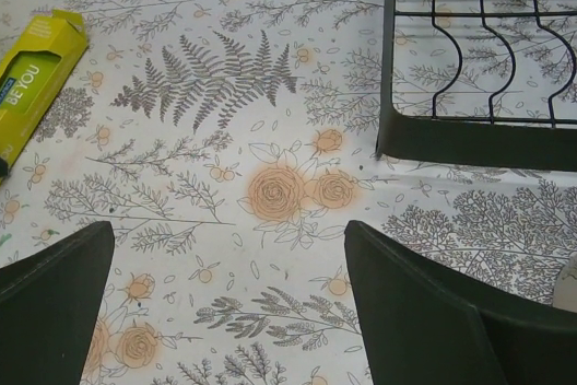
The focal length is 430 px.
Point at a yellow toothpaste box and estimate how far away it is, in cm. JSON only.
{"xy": [18, 95], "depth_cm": 35.9}
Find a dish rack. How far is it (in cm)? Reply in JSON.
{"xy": [482, 28], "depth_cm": 33.3}
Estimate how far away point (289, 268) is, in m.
0.29
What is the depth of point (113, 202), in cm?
33.1
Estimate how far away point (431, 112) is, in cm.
31.4
